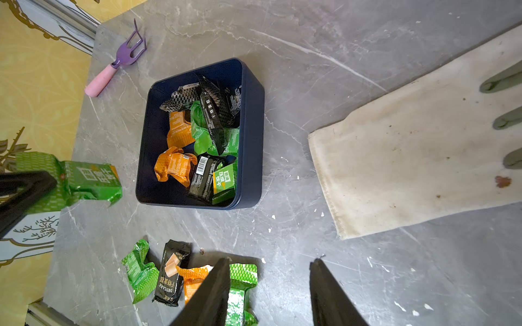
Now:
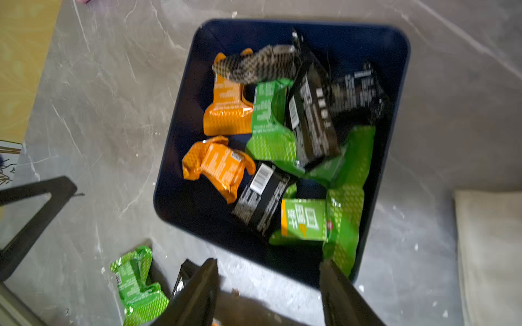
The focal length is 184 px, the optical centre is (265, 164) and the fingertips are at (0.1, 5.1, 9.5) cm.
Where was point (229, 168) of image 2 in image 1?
[183, 165]
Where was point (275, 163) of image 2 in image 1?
[208, 154]
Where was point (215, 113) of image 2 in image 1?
[173, 135]
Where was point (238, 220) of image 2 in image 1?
[192, 196]
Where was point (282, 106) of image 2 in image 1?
[202, 117]
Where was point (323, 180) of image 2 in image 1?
[235, 153]
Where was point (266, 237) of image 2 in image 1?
[209, 201]
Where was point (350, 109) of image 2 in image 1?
[240, 106]
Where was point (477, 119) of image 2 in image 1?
[313, 89]
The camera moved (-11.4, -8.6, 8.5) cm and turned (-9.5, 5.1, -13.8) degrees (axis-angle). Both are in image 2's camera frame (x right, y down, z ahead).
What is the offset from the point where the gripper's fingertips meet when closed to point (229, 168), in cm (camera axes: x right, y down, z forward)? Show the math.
Match in image 1: (183, 165)
Lens distortion: small
Without the rotation = (183, 165) rotated by (9.5, -5.1, 13.8) degrees = (167, 111)
Parallax in x = 167 - 229 = -62 px
Pixels from centre = 167 - 265 = -98 px
Depth = (focal length * move right - pixels from centre * move ahead) / parallax = (184 * (-11.4) - (-98) * 8.5) / (-62) = (-2097.6 - (-833)) / (-62) = -1264.6 / (-62) = 20.4 cm
Right of the camera = (x - centre x) * depth / focal length = (229 - 265) * 20.4 / 184 = -4.0 cm
Down from the camera = (y - centre y) * depth / focal length = (168 - 164) * 20.4 / 184 = 0.4 cm
From the fingertips = (right, down, depth) - fingertips = (-4.0, 0.4, 20.4) - (0.1, 5.1, 9.5) = (-4.1, -4.7, 10.9) cm
Is that point where the fingertips would close? no
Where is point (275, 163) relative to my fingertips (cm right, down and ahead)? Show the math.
Match in image 1: (208, 154)
Lens distortion: small
Without the rotation = (208, 154) rotated by (9.5, -5.1, 13.8) degrees = (196, 106)
Parallax in x = 196 - 275 = -79 px
Pixels from centre = 196 - 265 = -69 px
Depth = (focal length * move right - pixels from centre * move ahead) / parallax = (184 * (-11.4) - (-69) * 8.5) / (-79) = (-2097.6 - (-586.5)) / (-79) = -1511.1 / (-79) = 19.1 cm
Right of the camera = (x - centre x) * depth / focal length = (275 - 265) * 19.1 / 184 = 1.0 cm
Down from the camera = (y - centre y) * depth / focal length = (163 - 164) * 19.1 / 184 = -0.1 cm
From the fingertips = (right, down, depth) - fingertips = (1.0, -0.1, 19.1) - (0.1, 5.1, 9.5) = (0.9, -5.2, 9.6) cm
Is that point where the fingertips would close? no
